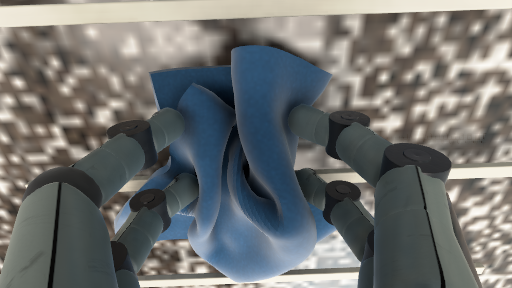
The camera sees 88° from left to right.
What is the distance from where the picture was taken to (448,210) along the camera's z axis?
63 millimetres

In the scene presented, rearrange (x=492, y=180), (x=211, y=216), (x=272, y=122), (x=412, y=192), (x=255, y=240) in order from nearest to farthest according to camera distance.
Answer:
(x=412, y=192), (x=272, y=122), (x=211, y=216), (x=255, y=240), (x=492, y=180)

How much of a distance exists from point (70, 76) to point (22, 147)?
0.205 feet

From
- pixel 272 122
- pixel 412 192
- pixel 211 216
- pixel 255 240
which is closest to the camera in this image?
pixel 412 192

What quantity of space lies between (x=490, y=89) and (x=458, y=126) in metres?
0.026

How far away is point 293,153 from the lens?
0.443ft

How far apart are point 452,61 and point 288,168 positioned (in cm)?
11.4

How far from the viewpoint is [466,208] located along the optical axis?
19.8cm

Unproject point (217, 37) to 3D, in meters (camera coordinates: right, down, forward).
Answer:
(-0.020, -0.055, 0.138)

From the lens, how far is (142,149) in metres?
0.101

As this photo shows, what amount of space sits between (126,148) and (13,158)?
5.25 inches

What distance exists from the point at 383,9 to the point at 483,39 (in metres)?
0.073

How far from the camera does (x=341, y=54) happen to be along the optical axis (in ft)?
0.470

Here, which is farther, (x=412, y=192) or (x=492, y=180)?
(x=492, y=180)

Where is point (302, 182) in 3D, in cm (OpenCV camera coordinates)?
(2.4, 2.0, 13.6)

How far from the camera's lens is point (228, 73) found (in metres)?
0.142

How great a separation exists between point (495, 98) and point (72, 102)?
248 mm

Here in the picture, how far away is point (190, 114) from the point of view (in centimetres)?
12.7

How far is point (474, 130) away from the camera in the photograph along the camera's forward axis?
6.57 inches

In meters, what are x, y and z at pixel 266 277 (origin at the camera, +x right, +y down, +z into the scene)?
(0.006, 0.079, 0.156)

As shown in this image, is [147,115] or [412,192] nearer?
[412,192]

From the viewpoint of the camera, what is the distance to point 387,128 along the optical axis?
0.165m

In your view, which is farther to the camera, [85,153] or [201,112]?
[85,153]
